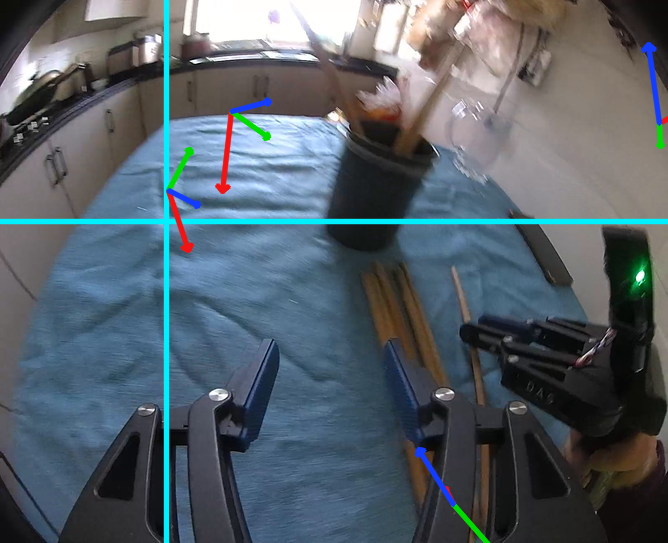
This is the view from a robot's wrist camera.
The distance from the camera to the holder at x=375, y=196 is 18.7 centimeters.
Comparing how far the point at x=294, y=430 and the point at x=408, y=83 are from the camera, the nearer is the point at x=294, y=430.
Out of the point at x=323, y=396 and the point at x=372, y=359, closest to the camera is the point at x=323, y=396.
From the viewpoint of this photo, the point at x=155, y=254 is 18.4 centimeters away.
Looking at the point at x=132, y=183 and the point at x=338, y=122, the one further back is the point at x=338, y=122.
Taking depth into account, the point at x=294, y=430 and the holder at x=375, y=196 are 17.0 centimeters apart.
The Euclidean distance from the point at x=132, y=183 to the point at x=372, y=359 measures 34.0 centimeters.
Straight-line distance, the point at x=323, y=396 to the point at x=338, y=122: 49.8 centimeters.
